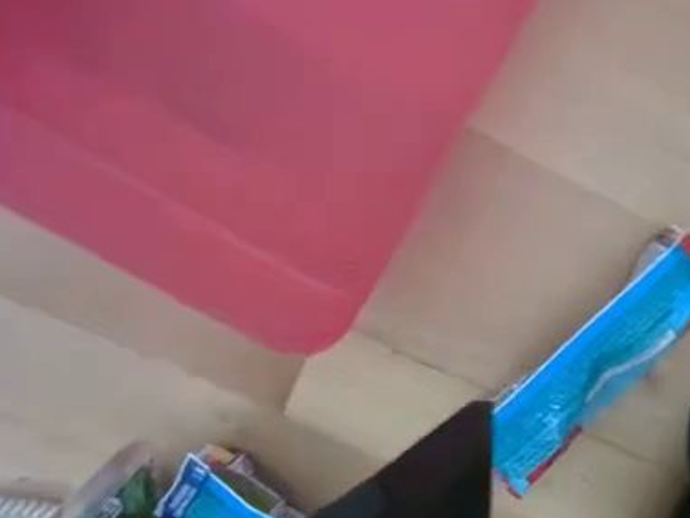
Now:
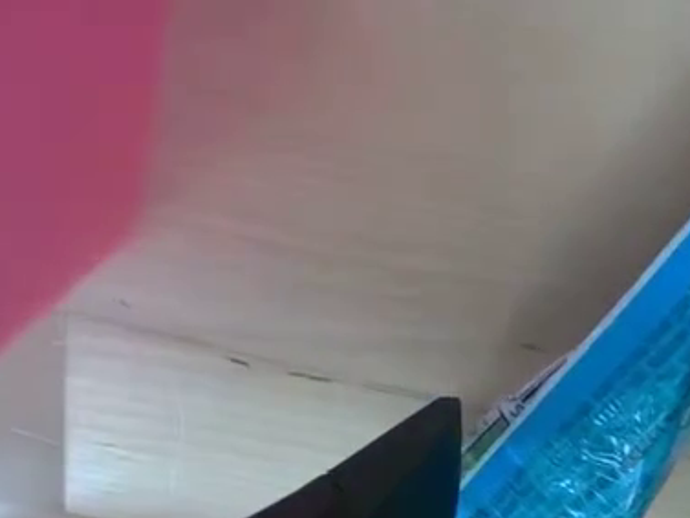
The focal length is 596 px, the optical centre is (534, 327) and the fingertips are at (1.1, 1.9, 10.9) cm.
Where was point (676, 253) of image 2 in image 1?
[587, 328]
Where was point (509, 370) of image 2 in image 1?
[514, 375]
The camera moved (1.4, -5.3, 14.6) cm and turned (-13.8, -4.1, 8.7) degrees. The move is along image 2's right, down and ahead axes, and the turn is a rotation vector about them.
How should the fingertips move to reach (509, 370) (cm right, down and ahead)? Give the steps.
In image 1: (514, 375)
Lens distortion: small
Corrected for the turn = (514, 375) rotated by (13.8, 4.1, -8.7) degrees = (553, 230)
Disparity in y = 230 - 370 = -140 px
Pixels from centre = 230 - 327 = -97 px
Depth = (focal length · move down - pixels from centre · move ahead) / disparity = (596 · (-5.3) - (-97) · 14.6) / (-140) = (-3158.8 - (-1416.2)) / (-140) = -1742.6 / (-140) = 12.4 cm
Right of the camera = (x - centre x) · depth / focal length = (509 - 534) · 12.4 / 596 = -0.5 cm
Down from the camera = (y - centre y) · depth / focal length = (370 - 327) · 12.4 / 596 = 0.9 cm
From the fingertips = (right, down, depth) - fingertips = (-0.5, 0.9, 12.4) - (1.1, 1.9, 10.9) = (-1.6, -1.0, 1.5) cm
Would the fingertips close on that exact spot? no
